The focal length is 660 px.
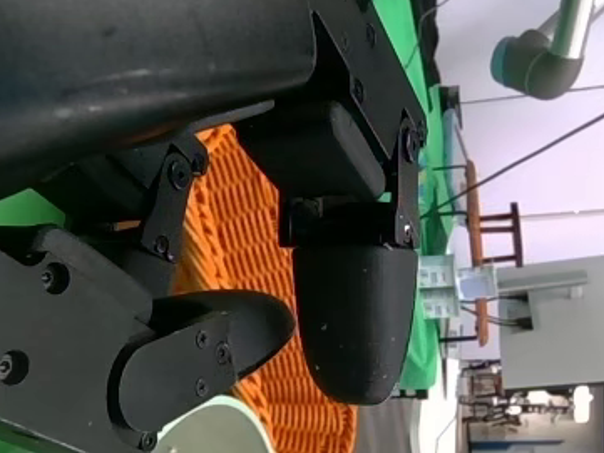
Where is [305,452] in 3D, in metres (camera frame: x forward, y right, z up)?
(0.480, 0.003, -0.167)

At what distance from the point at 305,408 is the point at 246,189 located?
17.8 centimetres

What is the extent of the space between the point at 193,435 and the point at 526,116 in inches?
74.88

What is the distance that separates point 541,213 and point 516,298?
55.9 cm

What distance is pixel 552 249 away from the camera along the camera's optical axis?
2.10 metres

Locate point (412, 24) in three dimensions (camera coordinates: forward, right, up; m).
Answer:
(1.012, 0.169, 0.309)

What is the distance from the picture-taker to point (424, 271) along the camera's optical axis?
1.01 meters

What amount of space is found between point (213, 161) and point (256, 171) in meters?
0.03

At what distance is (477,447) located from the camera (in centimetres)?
552.6

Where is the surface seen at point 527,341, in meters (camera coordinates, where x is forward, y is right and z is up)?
(1.396, 0.490, -0.250)

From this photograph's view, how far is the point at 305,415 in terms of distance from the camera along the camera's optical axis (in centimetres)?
50.3

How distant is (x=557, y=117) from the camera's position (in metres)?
1.98

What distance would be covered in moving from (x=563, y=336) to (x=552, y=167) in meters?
0.75

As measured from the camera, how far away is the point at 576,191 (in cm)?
197.3

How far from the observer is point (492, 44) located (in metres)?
1.89

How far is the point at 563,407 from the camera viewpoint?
524.5 cm

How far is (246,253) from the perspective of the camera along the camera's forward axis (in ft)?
1.54
